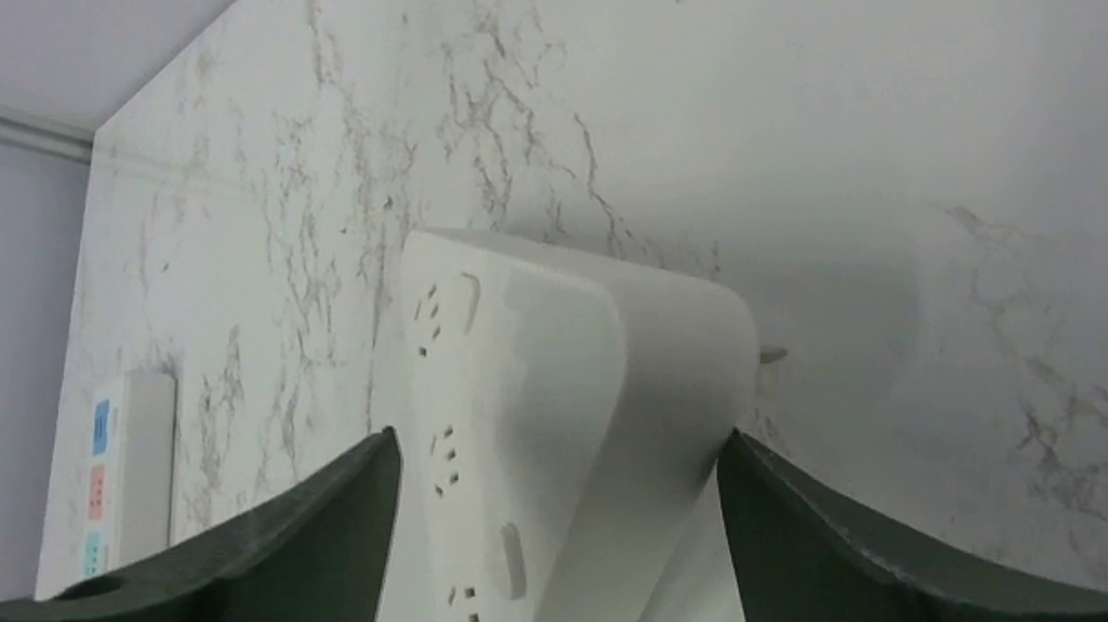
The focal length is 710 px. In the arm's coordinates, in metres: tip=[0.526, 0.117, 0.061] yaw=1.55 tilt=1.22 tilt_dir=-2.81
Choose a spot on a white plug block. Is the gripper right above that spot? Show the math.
White plug block: pixel (584, 381)
Spot straight below the gripper: (559, 450)
Gap right in the picture ≈ 0.016 m
Gap up in the picture ≈ 0.011 m
Picture right, in the arm's axes = (cos(yaw), sin(yaw)) = (cos(1.55), sin(1.55)) = (0.021, 1.000)
Picture up, in the arm's axes = (-sin(yaw), cos(yaw)) = (-1.000, 0.021)
Move = gap right * picture right + gap up * picture up = 0.016 * (0.021, 1.000) + 0.011 * (-1.000, 0.021) = (-0.011, 0.016) m
New position = tip + move = (0.526, 0.117) + (-0.011, 0.016) = (0.515, 0.133) m
Length of the move = sqrt((-0.011)^2 + 0.016^2) = 0.019 m
Lined up (within 0.02 m)? 0.019 < 0.02, so yes
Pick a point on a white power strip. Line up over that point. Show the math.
White power strip: pixel (131, 439)
Spot straight below the gripper: (559, 450)
Gap right in the picture ≈ -0.386 m
Gap up in the picture ≈ 0.030 m
Picture right, in the arm's axes = (cos(yaw), sin(yaw)) = (cos(1.55), sin(1.55)) = (0.021, 1.000)
Picture up, in the arm's axes = (-sin(yaw), cos(yaw)) = (-1.000, 0.021)
Move = gap right * picture right + gap up * picture up = -0.386 * (0.021, 1.000) + 0.030 * (-1.000, 0.021) = (-0.038, -0.385) m
New position = tip + move = (0.526, 0.117) + (-0.038, -0.385) = (0.488, -0.268) m
Length of the move = sqrt((-0.038)^2 + (-0.385)^2) = 0.387 m
Lined up before the move (within 0.02 m)? 0.387 >= 0.02, so no
